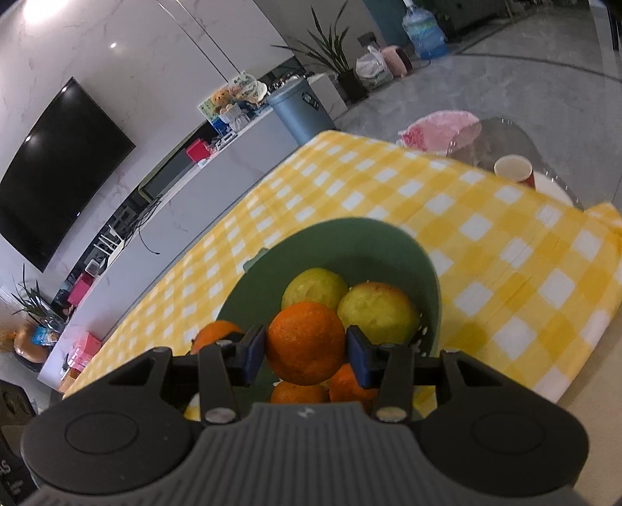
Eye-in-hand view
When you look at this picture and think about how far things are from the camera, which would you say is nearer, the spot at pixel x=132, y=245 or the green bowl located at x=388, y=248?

green bowl located at x=388, y=248

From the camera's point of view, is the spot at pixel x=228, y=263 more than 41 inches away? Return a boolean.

false

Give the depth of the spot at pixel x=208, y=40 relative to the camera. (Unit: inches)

54.3

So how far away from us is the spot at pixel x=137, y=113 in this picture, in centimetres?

143.2

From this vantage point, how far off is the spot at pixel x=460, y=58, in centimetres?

146.3

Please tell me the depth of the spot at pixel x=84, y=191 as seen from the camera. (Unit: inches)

56.3

